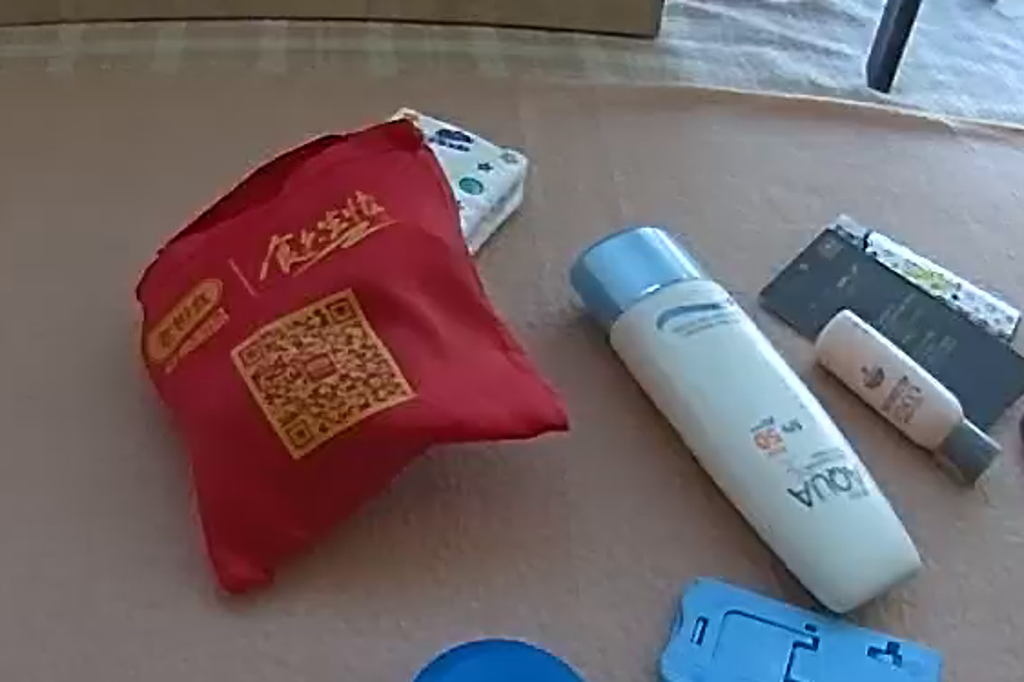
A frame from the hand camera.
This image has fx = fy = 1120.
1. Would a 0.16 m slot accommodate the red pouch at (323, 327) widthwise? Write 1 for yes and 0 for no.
1
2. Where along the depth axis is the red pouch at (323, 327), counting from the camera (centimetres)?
29.1 cm
